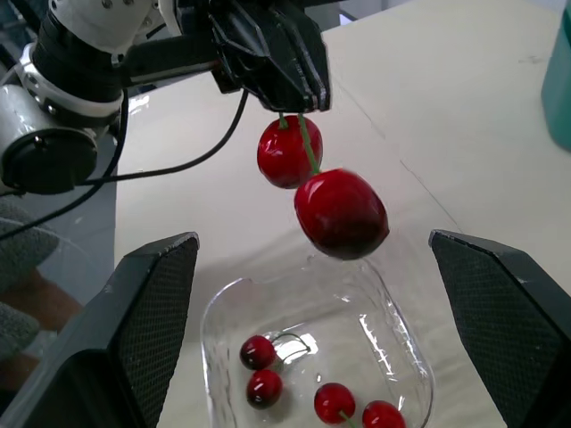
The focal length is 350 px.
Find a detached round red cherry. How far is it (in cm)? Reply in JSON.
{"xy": [379, 415], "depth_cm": 24.8}
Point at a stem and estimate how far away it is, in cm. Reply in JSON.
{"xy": [282, 119], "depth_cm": 13.8}
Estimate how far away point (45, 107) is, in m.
0.24
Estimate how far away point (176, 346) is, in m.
0.08
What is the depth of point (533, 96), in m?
0.48
